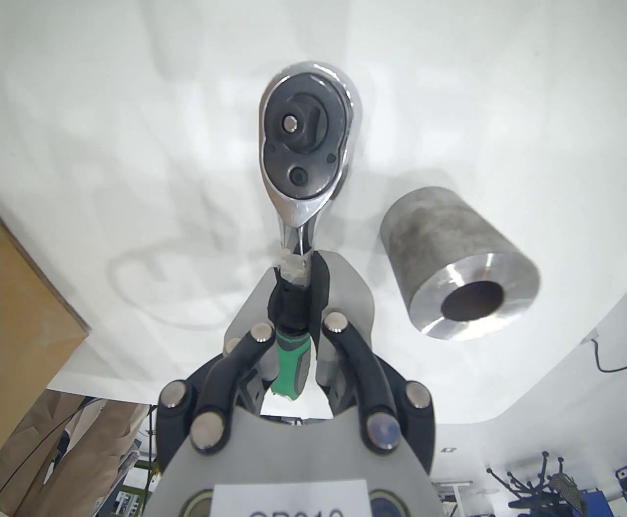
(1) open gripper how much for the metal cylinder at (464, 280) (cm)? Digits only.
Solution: 3.7
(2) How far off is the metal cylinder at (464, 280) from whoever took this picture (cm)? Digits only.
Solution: 6.6
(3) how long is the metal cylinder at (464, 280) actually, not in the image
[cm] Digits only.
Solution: 6.0
